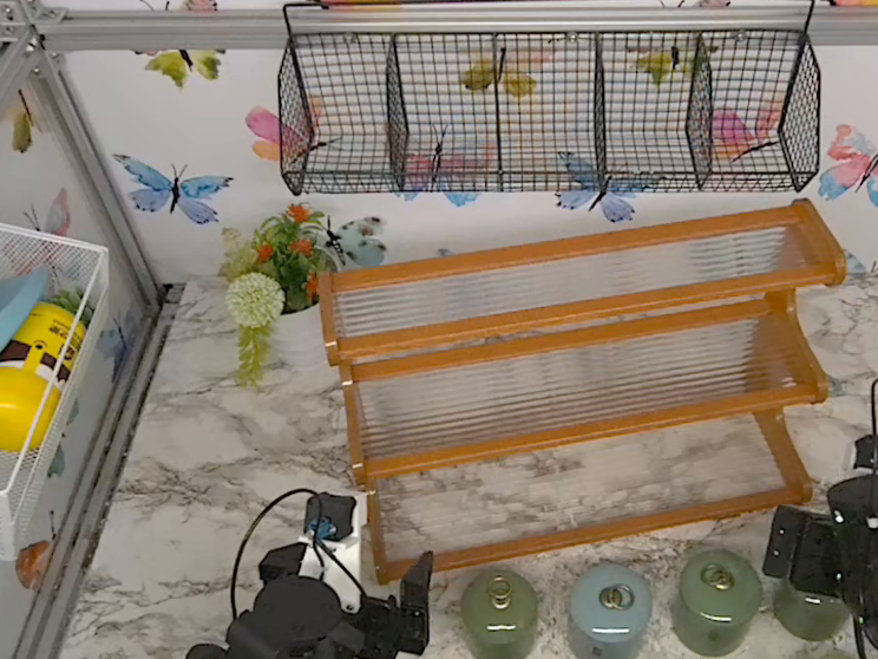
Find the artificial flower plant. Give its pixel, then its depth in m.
(293, 246), 1.058 m
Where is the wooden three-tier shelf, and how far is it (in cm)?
(631, 382), 94.4 cm
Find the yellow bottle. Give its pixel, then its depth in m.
(13, 406), 0.712 m
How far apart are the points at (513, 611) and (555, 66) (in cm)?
57.5
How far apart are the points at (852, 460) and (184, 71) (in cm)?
83.4
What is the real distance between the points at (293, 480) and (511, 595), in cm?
33.9
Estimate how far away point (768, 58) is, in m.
0.96
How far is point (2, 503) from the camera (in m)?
0.63
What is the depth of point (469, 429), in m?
0.91
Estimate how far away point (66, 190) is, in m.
1.08
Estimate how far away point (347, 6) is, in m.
0.96
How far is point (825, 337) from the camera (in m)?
1.19
